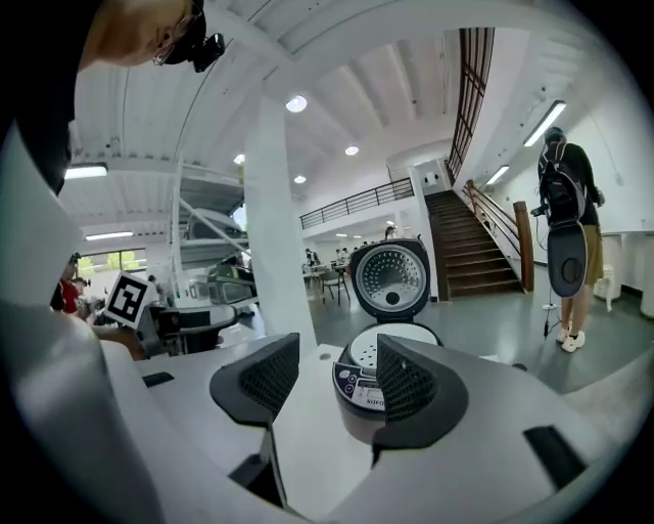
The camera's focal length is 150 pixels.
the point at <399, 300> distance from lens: 0.491 m
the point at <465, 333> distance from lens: 1.243 m
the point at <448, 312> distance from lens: 1.726 m
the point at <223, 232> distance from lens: 0.842 m
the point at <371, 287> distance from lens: 0.524 m
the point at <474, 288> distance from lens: 1.869 m
